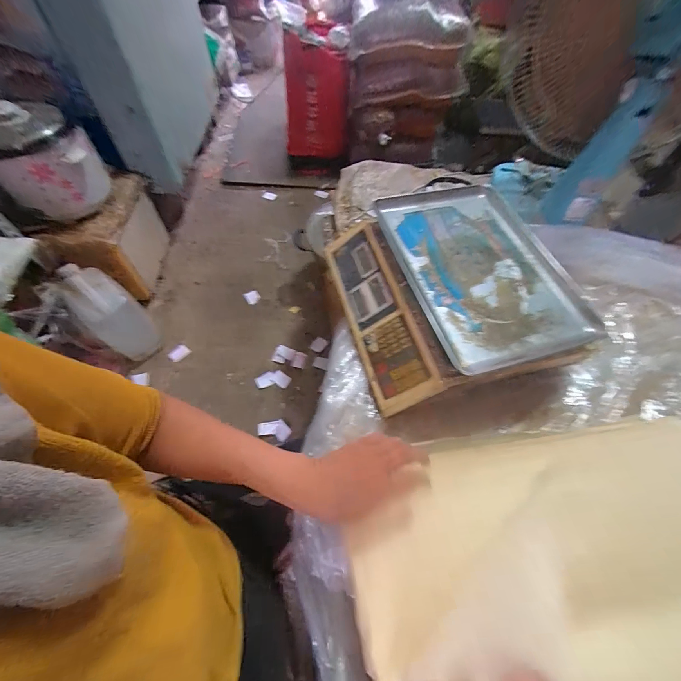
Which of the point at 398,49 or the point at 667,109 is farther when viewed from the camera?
the point at 398,49

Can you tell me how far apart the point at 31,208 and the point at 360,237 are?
0.89 m

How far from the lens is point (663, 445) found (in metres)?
0.42

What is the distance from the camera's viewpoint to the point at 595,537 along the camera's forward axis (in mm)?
375

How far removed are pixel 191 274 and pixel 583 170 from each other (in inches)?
46.14

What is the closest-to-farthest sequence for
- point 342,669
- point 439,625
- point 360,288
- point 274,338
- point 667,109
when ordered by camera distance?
1. point 439,625
2. point 342,669
3. point 360,288
4. point 667,109
5. point 274,338

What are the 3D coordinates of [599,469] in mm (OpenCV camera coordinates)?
(339, 168, 408)

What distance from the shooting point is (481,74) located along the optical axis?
156.6 centimetres

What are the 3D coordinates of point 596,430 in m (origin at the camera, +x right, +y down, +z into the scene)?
(0.359, 0.125, 0.437)

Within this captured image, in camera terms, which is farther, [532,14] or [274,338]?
[274,338]

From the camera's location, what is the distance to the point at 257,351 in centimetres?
103.9

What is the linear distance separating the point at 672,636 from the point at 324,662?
1.231 feet

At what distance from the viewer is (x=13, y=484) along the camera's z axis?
0.15 m

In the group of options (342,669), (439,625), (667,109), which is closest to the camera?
(439,625)

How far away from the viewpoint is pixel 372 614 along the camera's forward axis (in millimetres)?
333

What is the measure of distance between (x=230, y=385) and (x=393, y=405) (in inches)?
26.60

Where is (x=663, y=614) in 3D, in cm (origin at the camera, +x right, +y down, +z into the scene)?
(35.3, 29.9, 34.1)

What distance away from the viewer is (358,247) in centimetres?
54.7

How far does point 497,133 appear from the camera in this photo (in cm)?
124.8

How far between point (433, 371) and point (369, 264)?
21.5 centimetres

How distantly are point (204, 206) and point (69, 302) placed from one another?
82.4cm

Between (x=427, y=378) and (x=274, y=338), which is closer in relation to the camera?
(x=427, y=378)

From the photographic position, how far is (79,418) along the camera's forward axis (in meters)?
0.23
